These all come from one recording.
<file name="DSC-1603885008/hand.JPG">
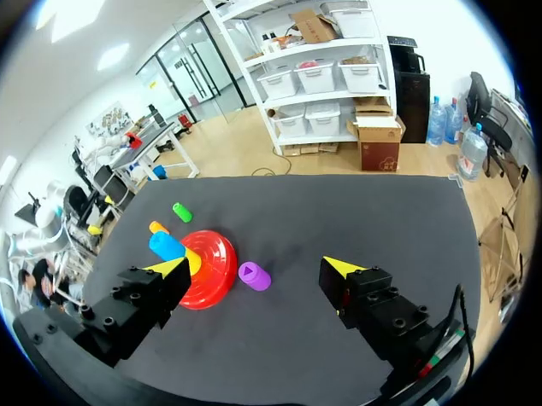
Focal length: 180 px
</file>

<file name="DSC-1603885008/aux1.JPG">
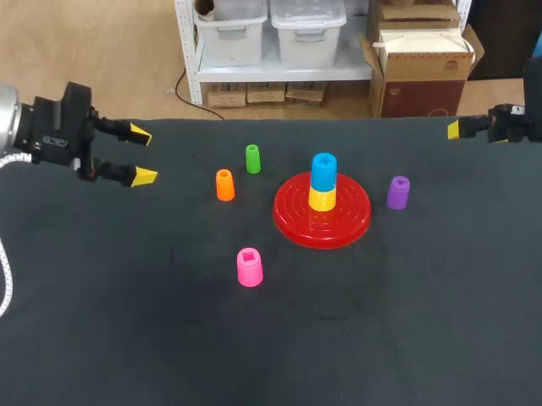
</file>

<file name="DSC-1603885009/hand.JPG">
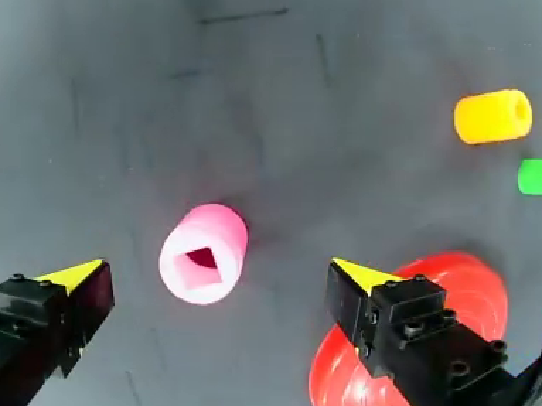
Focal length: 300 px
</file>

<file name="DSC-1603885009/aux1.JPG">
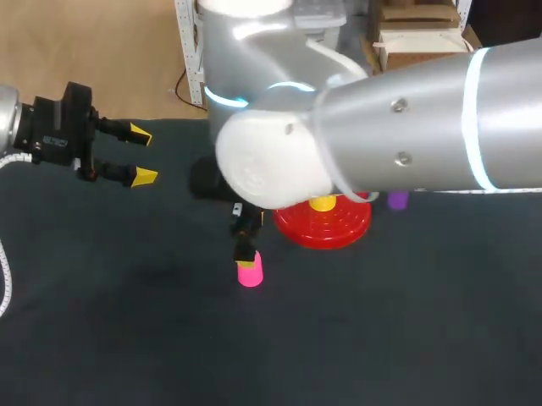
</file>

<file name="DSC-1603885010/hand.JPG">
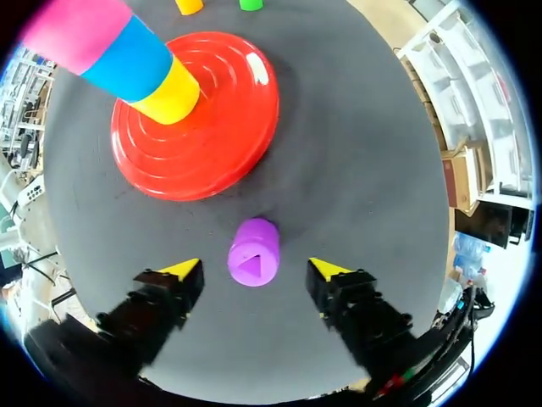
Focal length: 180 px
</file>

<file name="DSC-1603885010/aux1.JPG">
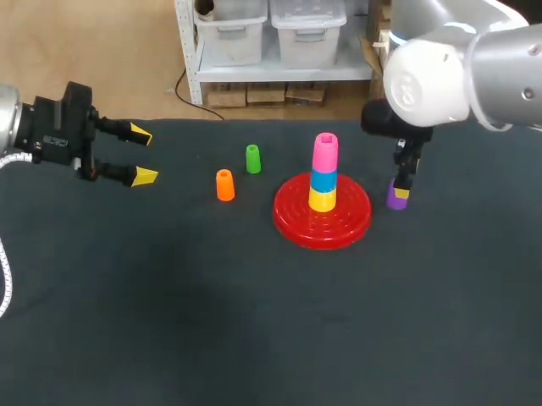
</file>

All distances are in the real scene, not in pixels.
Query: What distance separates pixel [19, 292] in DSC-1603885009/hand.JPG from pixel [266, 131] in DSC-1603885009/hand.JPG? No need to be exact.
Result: 140 millimetres.
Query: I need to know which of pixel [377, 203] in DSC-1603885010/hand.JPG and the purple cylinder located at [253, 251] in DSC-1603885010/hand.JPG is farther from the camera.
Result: Pixel [377, 203] in DSC-1603885010/hand.JPG.
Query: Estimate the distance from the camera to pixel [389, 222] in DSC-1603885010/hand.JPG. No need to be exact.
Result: 144 millimetres.
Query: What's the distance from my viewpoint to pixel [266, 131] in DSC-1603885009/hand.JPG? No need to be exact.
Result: 162 millimetres.
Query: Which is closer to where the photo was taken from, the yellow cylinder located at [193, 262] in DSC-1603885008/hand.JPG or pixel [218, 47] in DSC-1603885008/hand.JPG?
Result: The yellow cylinder located at [193, 262] in DSC-1603885008/hand.JPG.
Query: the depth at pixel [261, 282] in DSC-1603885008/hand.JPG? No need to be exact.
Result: 256 millimetres.
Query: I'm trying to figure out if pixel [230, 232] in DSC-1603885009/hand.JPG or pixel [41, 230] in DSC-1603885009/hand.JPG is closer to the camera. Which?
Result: Pixel [230, 232] in DSC-1603885009/hand.JPG.
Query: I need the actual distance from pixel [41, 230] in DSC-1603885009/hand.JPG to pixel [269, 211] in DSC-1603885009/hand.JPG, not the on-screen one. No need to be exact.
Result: 157 millimetres.
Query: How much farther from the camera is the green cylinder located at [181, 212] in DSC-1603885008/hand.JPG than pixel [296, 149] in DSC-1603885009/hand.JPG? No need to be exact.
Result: 263 millimetres.
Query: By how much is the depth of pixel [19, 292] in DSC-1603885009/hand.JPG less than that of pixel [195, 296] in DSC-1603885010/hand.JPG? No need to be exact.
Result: 32 millimetres.
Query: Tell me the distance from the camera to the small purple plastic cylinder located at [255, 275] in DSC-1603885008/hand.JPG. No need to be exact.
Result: 239 millimetres.
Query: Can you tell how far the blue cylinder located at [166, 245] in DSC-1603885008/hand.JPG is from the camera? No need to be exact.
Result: 252 millimetres.
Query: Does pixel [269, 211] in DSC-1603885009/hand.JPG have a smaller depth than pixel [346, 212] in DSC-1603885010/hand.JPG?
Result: No.
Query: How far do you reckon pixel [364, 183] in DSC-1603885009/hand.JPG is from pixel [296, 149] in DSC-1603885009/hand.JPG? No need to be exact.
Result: 45 millimetres.
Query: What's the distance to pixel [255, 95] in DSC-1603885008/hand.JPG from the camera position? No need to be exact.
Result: 1381 millimetres.
